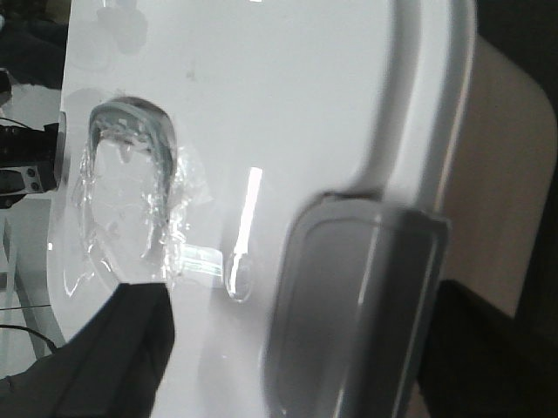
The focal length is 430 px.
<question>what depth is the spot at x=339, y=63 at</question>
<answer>10.0 cm</answer>
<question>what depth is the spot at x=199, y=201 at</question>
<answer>15.4 cm</answer>
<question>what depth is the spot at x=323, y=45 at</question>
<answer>10.5 cm</answer>
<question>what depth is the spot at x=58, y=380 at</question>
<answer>7.2 cm</answer>
